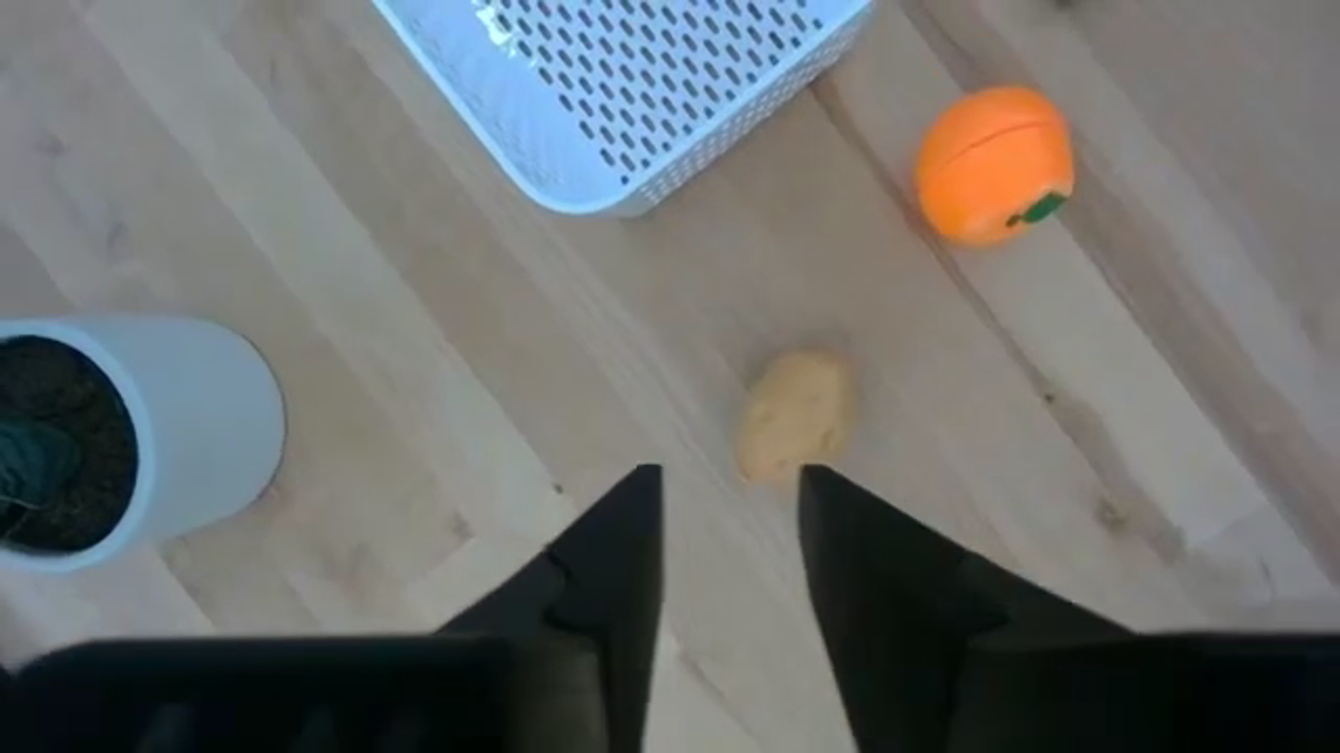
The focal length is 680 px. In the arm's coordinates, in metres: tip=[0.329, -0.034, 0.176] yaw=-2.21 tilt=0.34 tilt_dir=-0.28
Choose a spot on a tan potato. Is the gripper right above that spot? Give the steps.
Tan potato: at (798, 421)
Spot straight below the gripper: (752, 417)
Gap right in the image ~ 0.018 m
Gap up in the image ~ -0.001 m
Image right, in the arm's axes = (cos(yaw), sin(yaw)) = (cos(-2.21), sin(-2.21)) = (-0.597, -0.803)
Image up, in the arm's axes = (-sin(yaw), cos(yaw)) = (0.803, -0.597)
Move = gap right * image right + gap up * image up = 0.018 * (-0.597, -0.803) + (-0.001) * (0.803, -0.597) = (-0.012, -0.014) m
New position = tip + move = (0.329, -0.034) + (-0.012, -0.014) = (0.317, -0.048) m
Length of the move = sqrt((-0.012)**2 + (-0.014)**2) = 0.018 m
Lined up (within 0.02 m)? 0.018 < 0.02, so yes
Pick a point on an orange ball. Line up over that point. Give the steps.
Orange ball: at (993, 160)
Spot straight below the gripper: (752, 417)
Gap right in the image ~ 0.082 m
Gap up in the image ~ 0.091 m
Image right, in the arm's axes = (cos(yaw), sin(yaw)) = (cos(-2.21), sin(-2.21)) = (-0.597, -0.803)
Image up, in the arm's axes = (-sin(yaw), cos(yaw)) = (0.803, -0.597)
Move = gap right * image right + gap up * image up = 0.082 * (-0.597, -0.803) + 0.091 * (0.803, -0.597) = (0.024, -0.120) m
New position = tip + move = (0.329, -0.034) + (0.024, -0.120) = (0.353, -0.154) m
Length of the move = sqrt(0.024**2 + (-0.120)**2) = 0.122 m
Lined up to begin with (within 0.02 m)? 0.122 >= 0.02, so no
